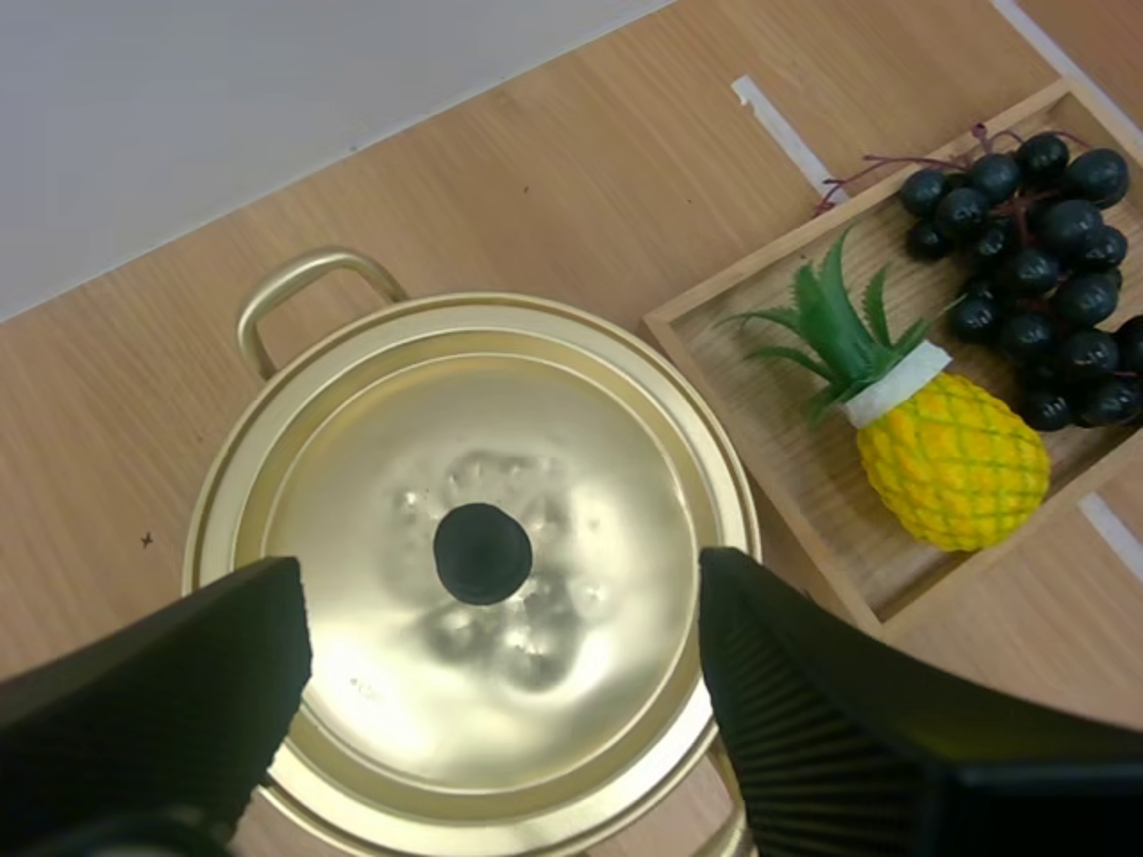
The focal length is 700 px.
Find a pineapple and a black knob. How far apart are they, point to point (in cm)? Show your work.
Pineapple: at (936, 454), depth ≈ 24.4 cm
Black knob: at (481, 552), depth ≈ 18.4 cm
Gap across the image ≈ 15.3 cm
Depth gap = 24.4 − 18.4 = 6.0 cm
Distance = √(gap across the image² + depth gap²) = √(15.3² + 6.0²) = 16.4 cm
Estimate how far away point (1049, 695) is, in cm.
28.4
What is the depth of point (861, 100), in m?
0.360
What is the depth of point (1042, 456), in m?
0.251
